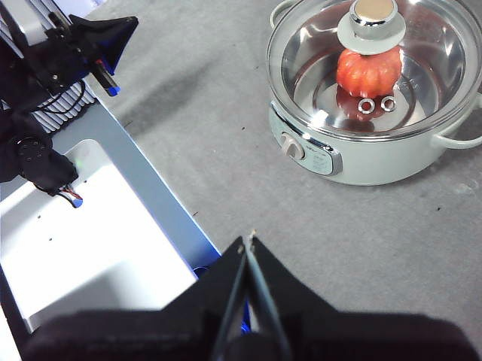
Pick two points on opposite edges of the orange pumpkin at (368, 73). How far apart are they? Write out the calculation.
Actual size: about 7.9 cm
Opposite edges: (336, 75), (400, 72)
Apparent size = sqrt((400 - 336)^2 + (75 - 72)^2) = 64 px
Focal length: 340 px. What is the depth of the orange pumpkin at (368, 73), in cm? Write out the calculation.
Distance = focal length * actual size / apparent size = 340 * 7.9 / 64 = 42.0 cm
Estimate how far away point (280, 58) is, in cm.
43.8
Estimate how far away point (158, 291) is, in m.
0.478
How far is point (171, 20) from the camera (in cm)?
69.1
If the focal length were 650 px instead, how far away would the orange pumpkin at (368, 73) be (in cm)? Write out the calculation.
Distance = focal length * actual size / apparent size = 650 * 7.9 / 64 = 80.2 cm
